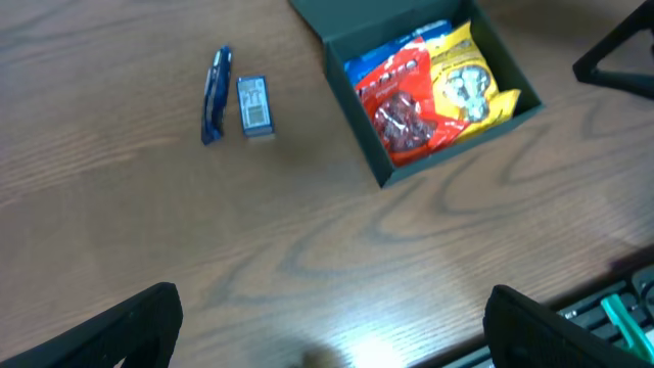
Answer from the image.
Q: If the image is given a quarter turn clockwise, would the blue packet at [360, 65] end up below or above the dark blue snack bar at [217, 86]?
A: Below.
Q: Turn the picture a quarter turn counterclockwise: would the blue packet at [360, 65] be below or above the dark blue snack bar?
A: Above.
